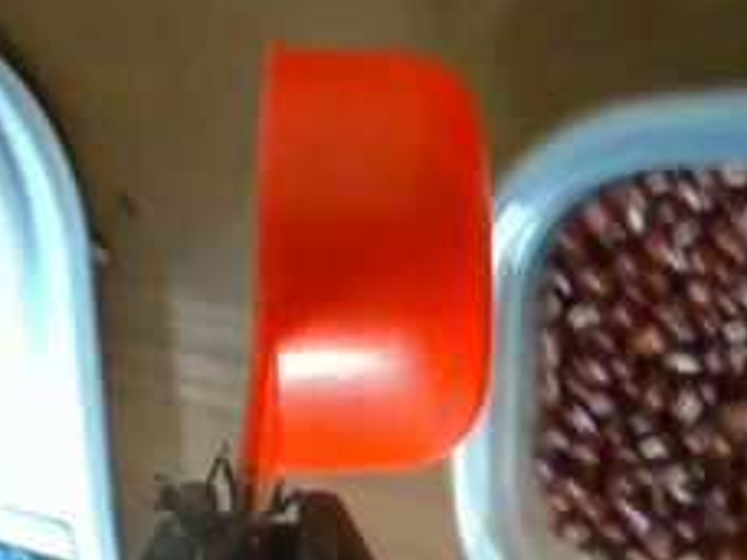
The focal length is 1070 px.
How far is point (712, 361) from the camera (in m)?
0.200
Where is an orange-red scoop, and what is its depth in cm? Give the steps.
Location: (368, 365)
Edges: (362, 465), (384, 50)
Size in the image = sqrt((384 - 362)**2 + (465 - 50)**2) = 416 px
Real size ~ 5.1 cm
Distance from the camera = focal length * real size / size in the image = 1070 * 5.1 / 416 = 13.1 cm
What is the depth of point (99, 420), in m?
0.335
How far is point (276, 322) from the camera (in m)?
0.119
